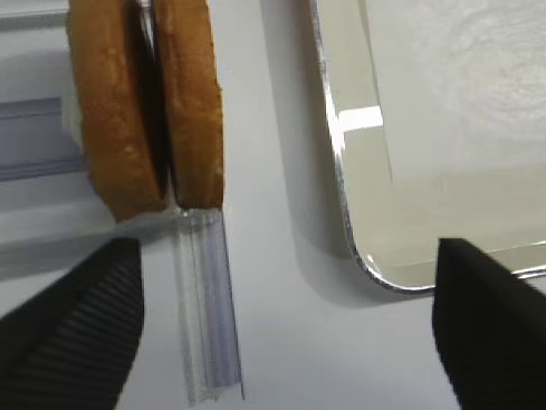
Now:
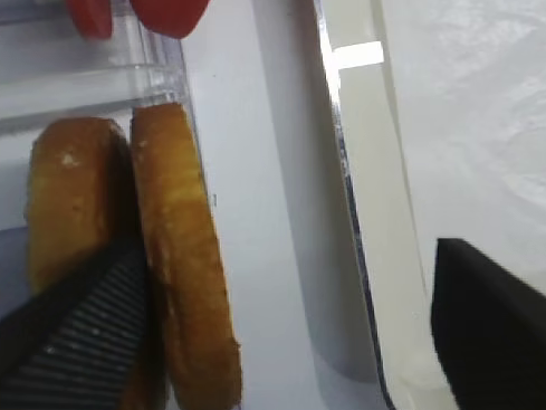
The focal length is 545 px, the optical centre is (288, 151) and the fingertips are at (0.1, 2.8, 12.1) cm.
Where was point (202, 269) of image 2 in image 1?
[195, 24]
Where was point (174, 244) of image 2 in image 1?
[177, 7]
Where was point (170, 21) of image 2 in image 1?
out of view
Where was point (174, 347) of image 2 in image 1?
[173, 84]
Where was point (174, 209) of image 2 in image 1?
out of view
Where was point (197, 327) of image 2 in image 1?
[190, 65]
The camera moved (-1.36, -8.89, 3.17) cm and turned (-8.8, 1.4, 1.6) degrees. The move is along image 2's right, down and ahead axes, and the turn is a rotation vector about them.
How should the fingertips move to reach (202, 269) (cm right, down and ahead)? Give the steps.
Same point in image 1: (195, 24)
Lens distortion: small
Without the rotation = (195, 24) rotated by (8.8, -1.4, -1.6) degrees = (171, -66)
Shift in y = -66 − 269 = -335 px
Pixels from centre = -66 − 151 = -217 px
Depth = (focal length × move down − pixels from centre × move ahead) ÷ shift = (545 × (-8.89) − (-217) × 3.17) ÷ (-335) = (-4845.05 − (-687.89)) ÷ (-335) = -4157.16 ÷ (-335) = 12.4 cm
Right of the camera = (x − centre x) × depth ÷ focal length = (202 − 288) × 12.4 ÷ 545 = -2.0 cm
Down from the camera = (y − centre y) × depth ÷ focal length = (269 − 151) × 12.4 ÷ 545 = 2.7 cm
Offset = (right, down, depth) − fingertips = (-2.0, 2.7, 12.4) − (0.1, 2.8, 12.1) = (-2.1, -0.1, 0.3) cm
Between the fingers? maybe
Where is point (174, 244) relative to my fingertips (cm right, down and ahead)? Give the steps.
Same point in image 1: (177, 7)
Lens distortion: small
Without the rotation = (177, 7) rotated by (8.8, -1.4, -1.6) degrees = (151, -85)
Shift in y = -85 − 244 = -329 px
Pixels from centre = -85 − 151 = -236 px
Depth = (focal length × move down − pixels from centre × move ahead) ÷ shift = (545 × (-8.89) − (-236) × 3.17) ÷ (-329) = (-4845.05 − (-748.12)) ÷ (-329) = -4096.93 ÷ (-329) = 12.5 cm
Right of the camera = (x − centre x) × depth ÷ focal length = (174 − 288) × 12.5 ÷ 545 = -2.6 cm
Down from the camera = (y − centre y) × depth ÷ focal length = (244 − 151) × 12.5 ÷ 545 = 2.1 cm
Offset = (right, down, depth) − fingertips = (-2.6, 2.1, 12.5) − (0.1, 2.8, 12.1) = (-2.7, -0.7, 0.4) cm
Between the fingers? maybe
